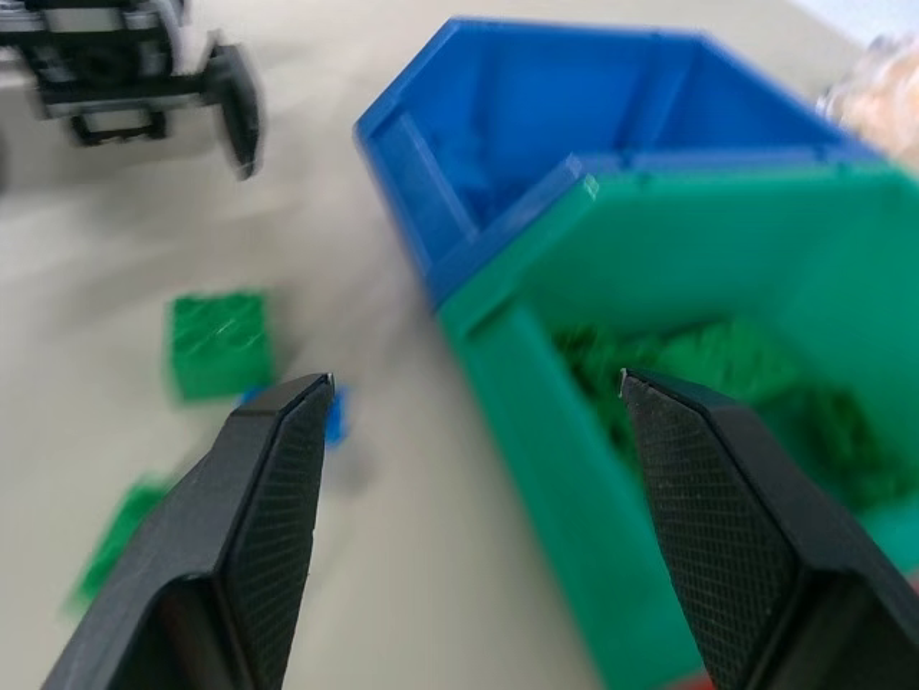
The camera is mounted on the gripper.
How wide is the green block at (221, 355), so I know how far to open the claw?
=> 3.1 centimeters.
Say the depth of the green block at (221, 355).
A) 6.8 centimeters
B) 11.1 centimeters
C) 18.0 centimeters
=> C
